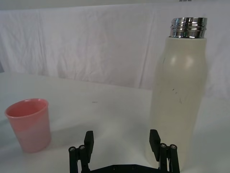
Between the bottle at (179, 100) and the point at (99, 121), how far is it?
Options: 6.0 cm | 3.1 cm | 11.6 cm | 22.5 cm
22.5 cm

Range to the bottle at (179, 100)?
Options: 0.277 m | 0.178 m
0.178 m

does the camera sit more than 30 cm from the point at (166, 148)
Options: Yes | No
No

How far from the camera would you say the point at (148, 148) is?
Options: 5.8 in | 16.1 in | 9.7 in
9.7 in

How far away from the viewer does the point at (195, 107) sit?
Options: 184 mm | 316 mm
184 mm

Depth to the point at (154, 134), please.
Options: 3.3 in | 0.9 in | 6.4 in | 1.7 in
6.4 in

